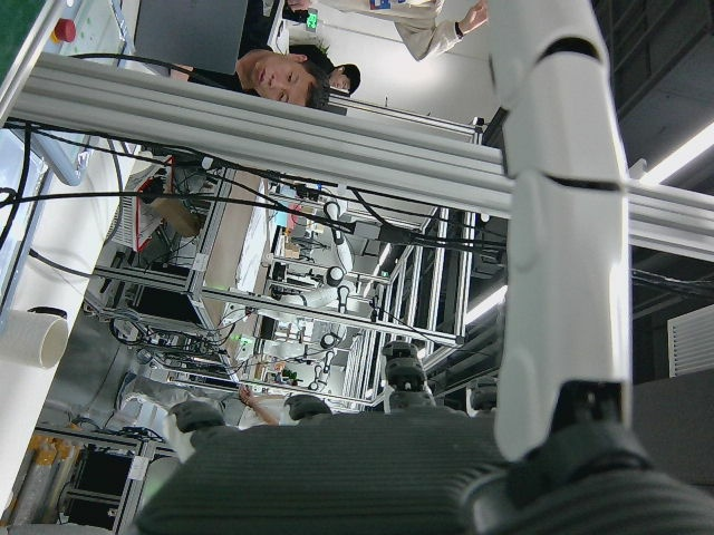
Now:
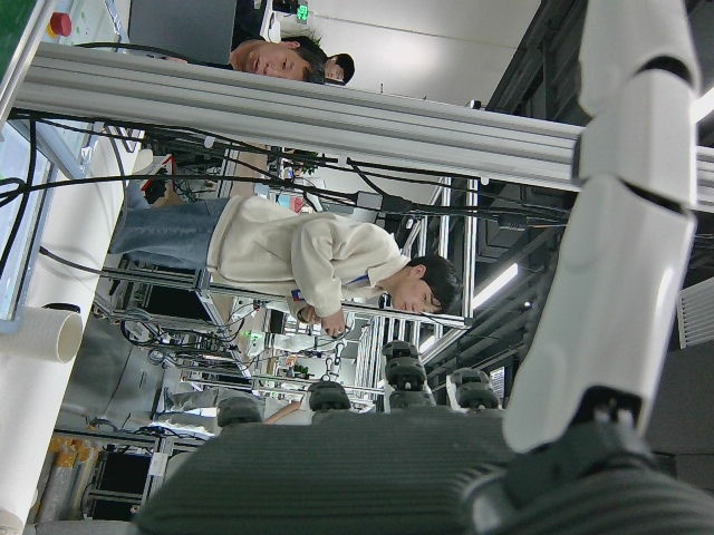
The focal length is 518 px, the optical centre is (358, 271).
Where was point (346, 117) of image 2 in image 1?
[346, 146]
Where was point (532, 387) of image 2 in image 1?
on the gripper
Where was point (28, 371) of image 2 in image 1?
[10, 374]
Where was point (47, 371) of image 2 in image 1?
[29, 376]
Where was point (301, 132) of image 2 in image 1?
[301, 158]
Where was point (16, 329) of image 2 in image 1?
[1, 332]
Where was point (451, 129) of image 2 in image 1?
[451, 164]
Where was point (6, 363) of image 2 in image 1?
out of view
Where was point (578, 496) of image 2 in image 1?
on the gripper
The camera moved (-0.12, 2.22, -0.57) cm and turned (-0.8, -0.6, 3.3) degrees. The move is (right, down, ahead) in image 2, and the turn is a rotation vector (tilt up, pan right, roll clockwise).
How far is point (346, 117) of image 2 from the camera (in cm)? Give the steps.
Match in image 1: (346, 146)
Lens distortion: small
Corrected for the turn = (346, 146) rotated by (0.8, 0.6, -3.3) degrees = (344, 139)
Disparity in y = 139 − 117 = 22 px
Pixels from centre = 139 − 271 = -132 px
Depth = (focal length × move down − pixels from centre × move ahead) ÷ disparity = (518 × 2.22 − (-132) × (-0.57)) ÷ 22 = (1149.96 − 75.24) ÷ 22 = 1074.72 ÷ 22 = 48.9 cm
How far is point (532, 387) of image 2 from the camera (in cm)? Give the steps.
Match in image 1: it moves with the camera, so can't triangulate
Estimated depth ≈ 8.0 cm
